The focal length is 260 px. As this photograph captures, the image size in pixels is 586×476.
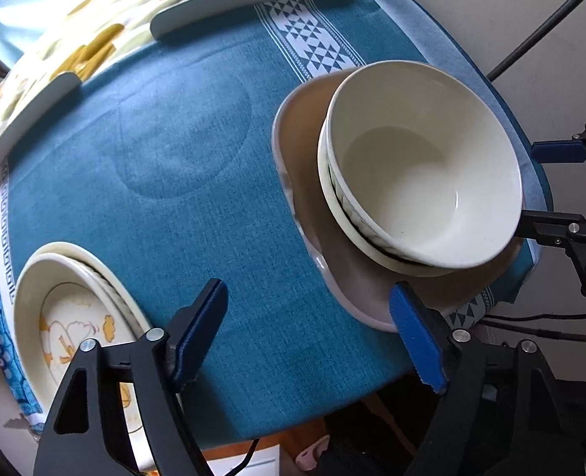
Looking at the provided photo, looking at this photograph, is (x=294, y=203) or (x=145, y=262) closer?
(x=294, y=203)

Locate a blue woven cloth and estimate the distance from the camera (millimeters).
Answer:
(183,160), 189 millimeters

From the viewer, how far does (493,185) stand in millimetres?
121

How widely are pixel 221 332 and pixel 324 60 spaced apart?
0.831 ft

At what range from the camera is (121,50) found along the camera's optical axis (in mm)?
201

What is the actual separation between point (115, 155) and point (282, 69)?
0.18m

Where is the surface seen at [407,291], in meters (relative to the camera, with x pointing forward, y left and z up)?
(0.098, -0.047, -0.023)

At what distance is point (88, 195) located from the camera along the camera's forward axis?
184 millimetres

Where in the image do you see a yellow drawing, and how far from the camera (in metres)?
(109, 328), 0.152 metres

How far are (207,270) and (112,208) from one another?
10.7 centimetres

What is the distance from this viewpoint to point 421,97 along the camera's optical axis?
131mm

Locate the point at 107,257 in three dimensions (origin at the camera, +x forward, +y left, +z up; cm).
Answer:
(17.7, 15.7, -2.0)

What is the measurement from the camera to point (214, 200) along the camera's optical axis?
18.5 centimetres

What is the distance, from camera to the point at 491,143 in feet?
0.39

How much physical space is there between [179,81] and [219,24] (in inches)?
3.62

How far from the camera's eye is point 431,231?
145 millimetres

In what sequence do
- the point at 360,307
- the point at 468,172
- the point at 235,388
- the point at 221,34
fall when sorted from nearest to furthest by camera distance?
the point at 360,307 < the point at 468,172 < the point at 235,388 < the point at 221,34

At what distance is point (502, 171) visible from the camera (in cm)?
11.5
